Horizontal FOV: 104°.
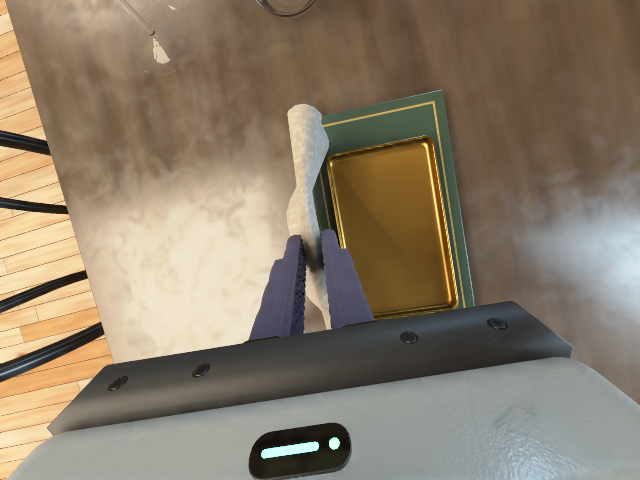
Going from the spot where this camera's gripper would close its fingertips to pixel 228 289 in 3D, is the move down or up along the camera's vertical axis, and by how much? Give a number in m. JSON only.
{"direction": "down", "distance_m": 0.055}

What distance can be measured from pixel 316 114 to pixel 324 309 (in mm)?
147

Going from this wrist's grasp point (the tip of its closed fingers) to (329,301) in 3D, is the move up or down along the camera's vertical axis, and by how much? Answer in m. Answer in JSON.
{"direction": "down", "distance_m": 0.022}

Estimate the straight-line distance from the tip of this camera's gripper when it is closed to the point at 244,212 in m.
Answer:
0.124

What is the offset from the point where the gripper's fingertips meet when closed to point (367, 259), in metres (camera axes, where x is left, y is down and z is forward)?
(-0.057, 0.016, 0.062)

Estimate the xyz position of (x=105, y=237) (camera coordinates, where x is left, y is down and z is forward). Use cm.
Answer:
(26.7, -0.3, 31.2)

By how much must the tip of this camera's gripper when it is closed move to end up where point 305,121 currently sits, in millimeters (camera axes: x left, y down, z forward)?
(5, -92, -25)

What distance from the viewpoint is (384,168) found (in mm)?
263

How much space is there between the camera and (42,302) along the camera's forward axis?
1.186 meters

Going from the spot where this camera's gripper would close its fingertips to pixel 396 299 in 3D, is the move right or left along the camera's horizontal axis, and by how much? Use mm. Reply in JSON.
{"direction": "right", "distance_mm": 88}

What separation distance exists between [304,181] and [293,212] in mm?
46

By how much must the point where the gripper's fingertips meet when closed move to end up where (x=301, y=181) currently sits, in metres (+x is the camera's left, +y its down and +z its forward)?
(0.008, -0.048, -0.023)

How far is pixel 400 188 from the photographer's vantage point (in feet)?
0.862

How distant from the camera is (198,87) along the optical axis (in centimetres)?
29.0

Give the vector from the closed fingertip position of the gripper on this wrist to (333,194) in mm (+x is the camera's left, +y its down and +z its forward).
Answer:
(-20, -52, 53)

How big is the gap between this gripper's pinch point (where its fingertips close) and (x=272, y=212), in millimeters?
102

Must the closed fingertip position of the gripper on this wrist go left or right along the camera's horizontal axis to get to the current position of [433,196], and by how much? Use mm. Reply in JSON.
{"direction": "right", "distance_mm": 123}

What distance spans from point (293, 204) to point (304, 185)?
1.78 inches

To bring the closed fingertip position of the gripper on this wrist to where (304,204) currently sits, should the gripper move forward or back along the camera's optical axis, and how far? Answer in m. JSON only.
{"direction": "back", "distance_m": 0.024}

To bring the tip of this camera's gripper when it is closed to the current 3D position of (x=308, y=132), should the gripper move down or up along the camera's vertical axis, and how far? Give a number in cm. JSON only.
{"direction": "up", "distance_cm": 8.4}
